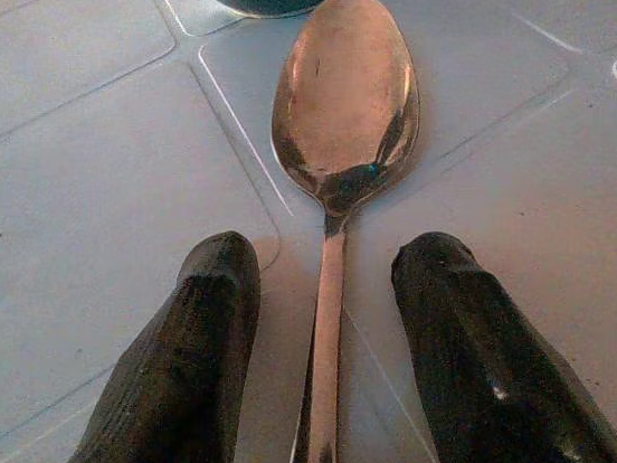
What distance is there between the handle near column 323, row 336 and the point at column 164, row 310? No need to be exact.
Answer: 4 centimetres
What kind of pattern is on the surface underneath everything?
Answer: Tile-like rounded shapes outlined by lines
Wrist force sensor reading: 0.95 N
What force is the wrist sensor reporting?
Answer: The wrist force sensor reports 0.95 N.
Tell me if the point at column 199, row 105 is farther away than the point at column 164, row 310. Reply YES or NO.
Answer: YES
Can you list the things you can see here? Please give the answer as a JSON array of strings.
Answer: ["metal spoon", "two dark gripper fingers", "pale surface with a line pattern", "part of a dark rounded object at the top edge"]
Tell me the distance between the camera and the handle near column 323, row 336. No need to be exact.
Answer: 10 centimetres
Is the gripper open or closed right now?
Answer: It's open
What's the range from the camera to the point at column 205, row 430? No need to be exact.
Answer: 6 centimetres
